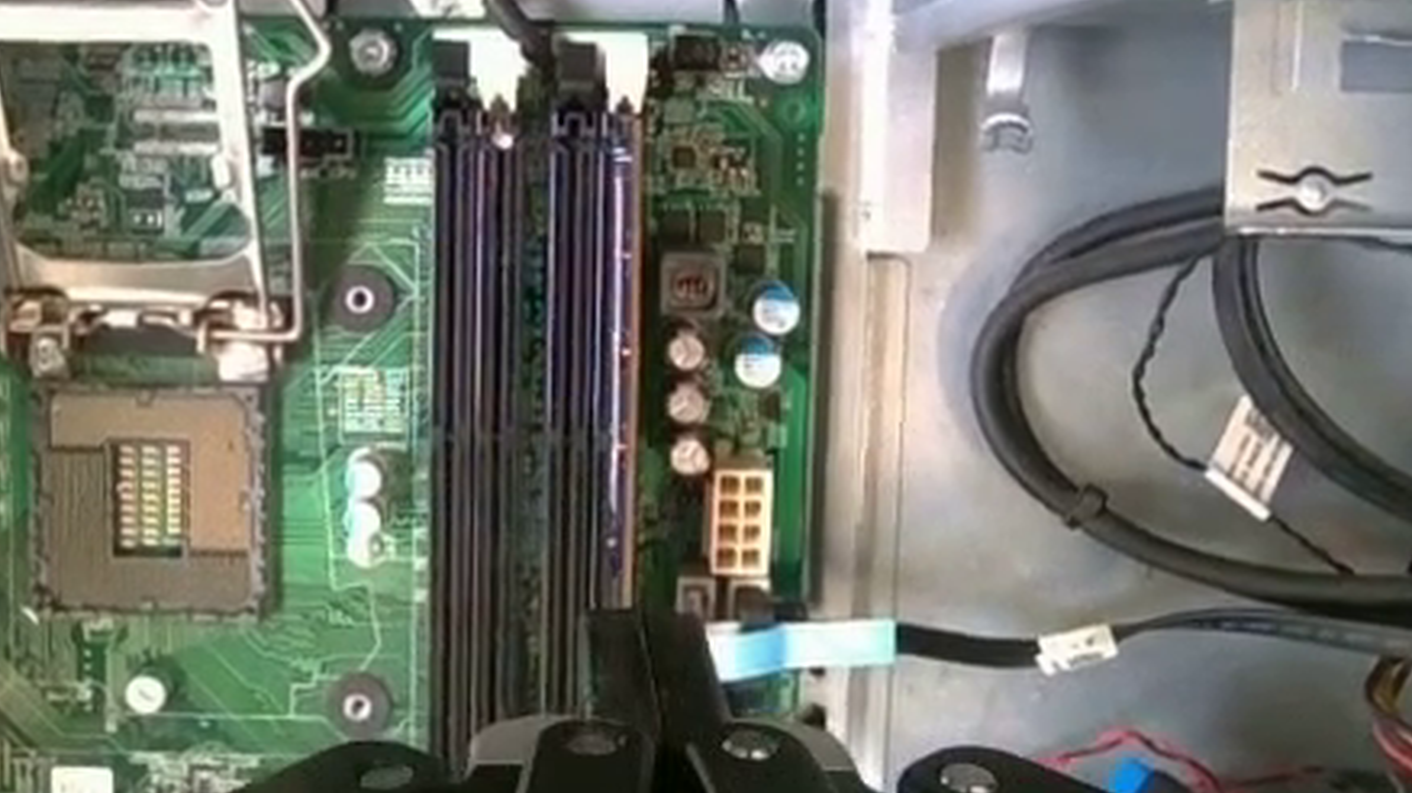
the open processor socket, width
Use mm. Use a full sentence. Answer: To grasp the open processor socket, the gripper must open about 40 mm.
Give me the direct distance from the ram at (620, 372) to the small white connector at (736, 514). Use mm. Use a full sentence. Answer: The vector from the ram to the small white connector has a length of 33 mm.
